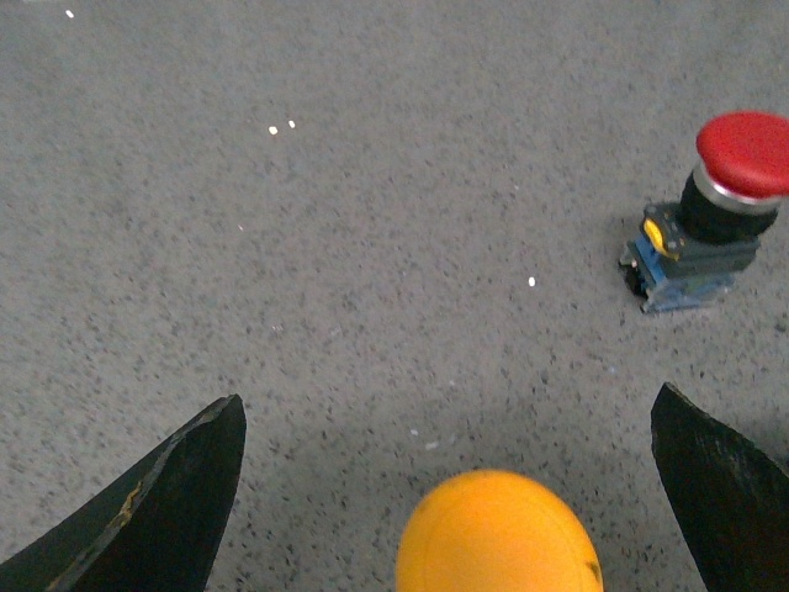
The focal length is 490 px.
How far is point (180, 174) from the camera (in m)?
0.267
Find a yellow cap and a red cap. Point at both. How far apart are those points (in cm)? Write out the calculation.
Yellow cap: at (491, 530), depth ≈ 9.2 cm
Red cap: at (744, 144), depth ≈ 15.8 cm
Offset across the image ≈ 13.4 cm
Depth offset = 15.8 - 9.2 = 6.6 cm
Distance = sqrt(offset across the image^2 + depth offset^2) = sqrt(13.4^2 + 6.6^2) = 14.9 cm
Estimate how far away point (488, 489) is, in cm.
9.7
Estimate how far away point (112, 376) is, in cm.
19.6
